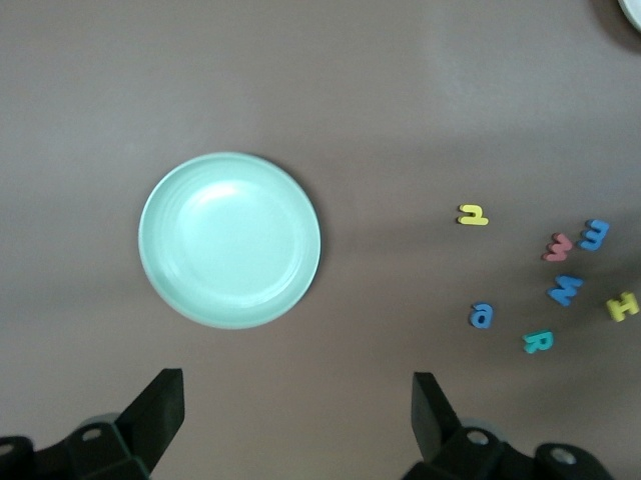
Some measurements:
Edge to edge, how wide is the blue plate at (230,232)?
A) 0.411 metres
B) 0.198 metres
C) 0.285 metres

B

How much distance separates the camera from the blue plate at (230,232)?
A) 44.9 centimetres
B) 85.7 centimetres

A

